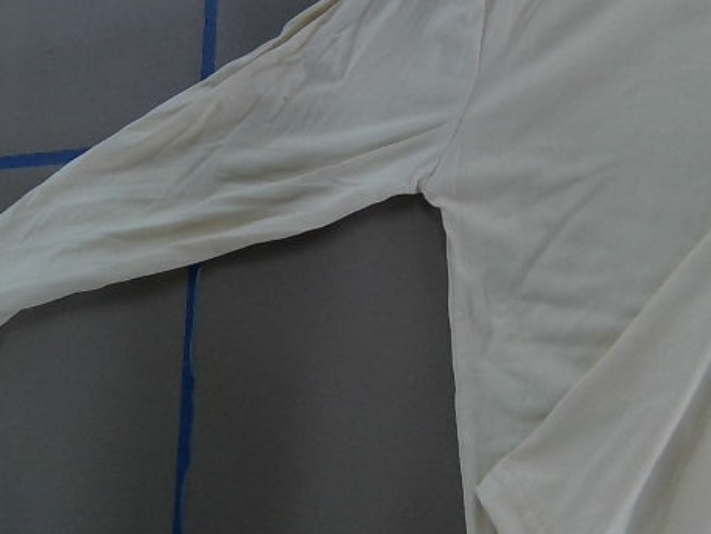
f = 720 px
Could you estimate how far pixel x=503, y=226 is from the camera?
36.3 centimetres
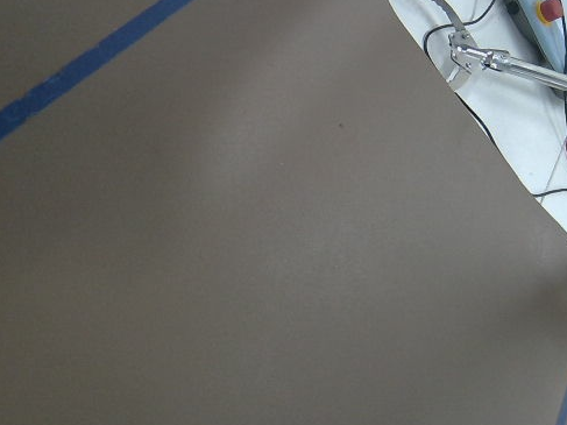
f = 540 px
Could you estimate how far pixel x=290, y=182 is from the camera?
31.2 centimetres
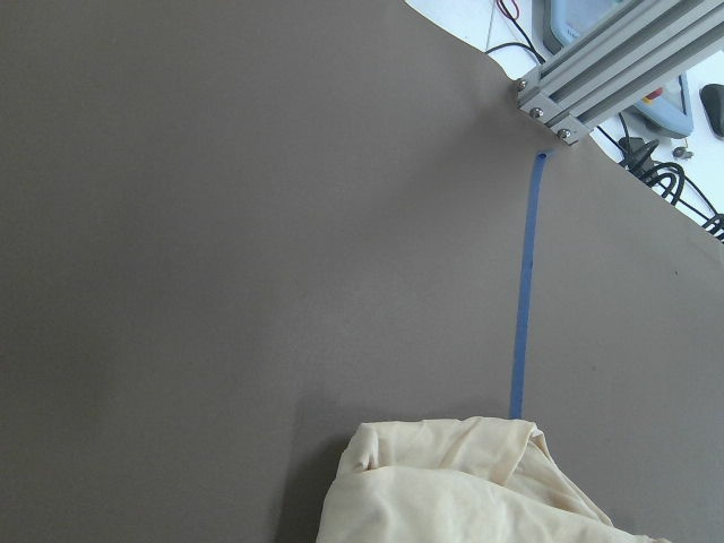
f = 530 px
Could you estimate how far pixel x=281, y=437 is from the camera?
24.6 centimetres
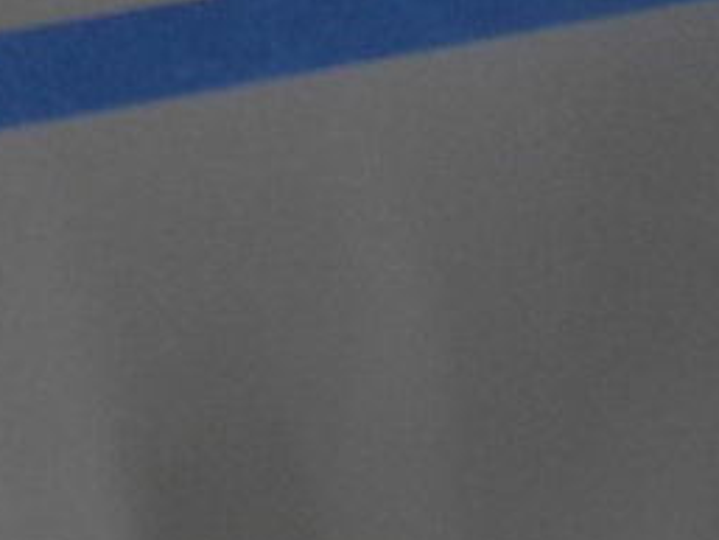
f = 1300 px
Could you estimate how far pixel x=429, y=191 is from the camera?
15.2 centimetres
